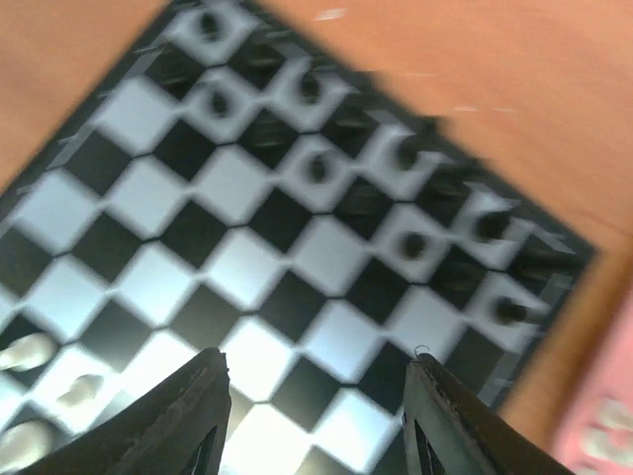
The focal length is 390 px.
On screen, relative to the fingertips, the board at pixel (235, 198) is higher.
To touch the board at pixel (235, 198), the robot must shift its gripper 46 mm left, 2 mm up and 120 mm forward.
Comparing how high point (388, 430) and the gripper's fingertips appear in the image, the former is lower.
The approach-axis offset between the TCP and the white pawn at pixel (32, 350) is 64 mm.
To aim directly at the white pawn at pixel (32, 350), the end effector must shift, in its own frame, down.
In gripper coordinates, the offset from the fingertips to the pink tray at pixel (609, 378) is 167 mm right, 98 mm down and 96 mm forward.
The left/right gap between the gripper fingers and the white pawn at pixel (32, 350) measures 135 mm left.
